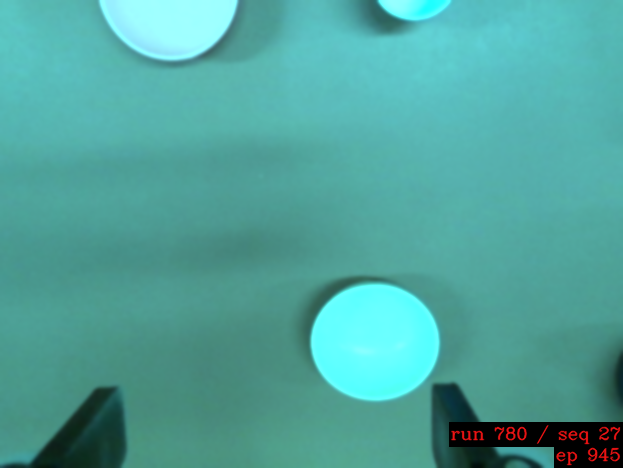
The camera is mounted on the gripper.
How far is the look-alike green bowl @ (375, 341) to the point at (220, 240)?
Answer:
8.4 inches
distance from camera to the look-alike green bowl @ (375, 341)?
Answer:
24.2 inches
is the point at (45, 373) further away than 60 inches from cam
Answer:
no
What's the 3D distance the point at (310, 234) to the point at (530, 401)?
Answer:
13.0 inches
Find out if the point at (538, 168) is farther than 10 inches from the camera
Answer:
yes
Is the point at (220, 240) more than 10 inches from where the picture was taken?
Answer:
yes
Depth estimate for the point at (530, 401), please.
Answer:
24.8 inches
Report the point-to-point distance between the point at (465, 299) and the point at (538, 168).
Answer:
6.5 inches
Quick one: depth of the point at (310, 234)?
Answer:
23.2 inches
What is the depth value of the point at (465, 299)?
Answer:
23.5 inches
